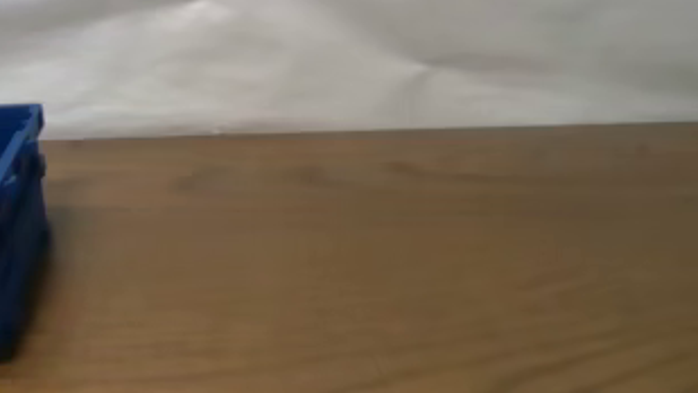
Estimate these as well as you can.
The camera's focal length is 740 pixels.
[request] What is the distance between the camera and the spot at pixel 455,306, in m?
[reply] ~0.433 m
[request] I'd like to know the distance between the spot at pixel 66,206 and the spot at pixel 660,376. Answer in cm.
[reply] ~37.6 cm
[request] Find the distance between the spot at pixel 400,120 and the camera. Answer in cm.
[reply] ~65.2 cm
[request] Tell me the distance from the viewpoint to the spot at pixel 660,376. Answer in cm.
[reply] ~39.5 cm
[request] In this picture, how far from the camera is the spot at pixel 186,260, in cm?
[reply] ~44.9 cm
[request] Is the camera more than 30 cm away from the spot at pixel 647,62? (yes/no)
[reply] yes
